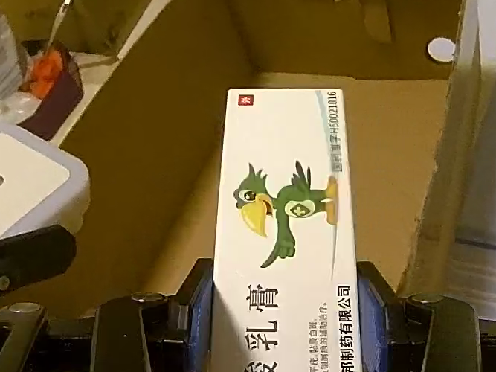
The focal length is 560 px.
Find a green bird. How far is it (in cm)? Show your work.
Position in the image: (295, 201)
Opposite edges: (244, 221), (335, 183)
Size in the image = √((335 − 244)² + (221 − 183)²) = 99 px
True size ≈ 2.6 cm
Distance = focal length × true size ÷ size in the image = 560 × 2.6 ÷ 99 = 14.7 cm
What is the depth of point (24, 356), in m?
0.073
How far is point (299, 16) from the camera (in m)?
0.449
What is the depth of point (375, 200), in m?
0.388
